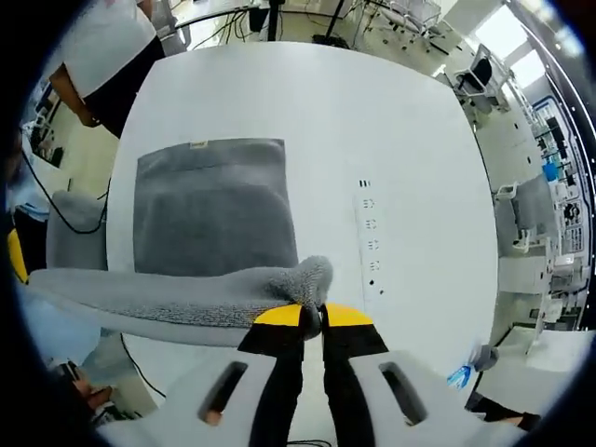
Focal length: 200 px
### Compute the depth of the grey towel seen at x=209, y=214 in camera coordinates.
The camera is separated from the grey towel seen at x=209, y=214 by 32.3 centimetres.

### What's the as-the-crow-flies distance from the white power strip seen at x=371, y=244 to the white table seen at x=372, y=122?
The distance from the white power strip seen at x=371, y=244 to the white table seen at x=372, y=122 is 29.2 centimetres.

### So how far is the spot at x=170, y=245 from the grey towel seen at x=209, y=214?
Measured point to point, the spot at x=170, y=245 and the grey towel seen at x=209, y=214 are 9.9 centimetres apart.

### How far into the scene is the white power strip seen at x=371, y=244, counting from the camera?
In this image, the depth of the white power strip seen at x=371, y=244 is roughly 37.4 centimetres.

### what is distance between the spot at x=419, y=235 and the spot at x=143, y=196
The spot at x=419, y=235 and the spot at x=143, y=196 are 60.9 centimetres apart.

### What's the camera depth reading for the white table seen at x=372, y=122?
Relative to the camera, the white table seen at x=372, y=122 sits at a depth of 42.3 centimetres.

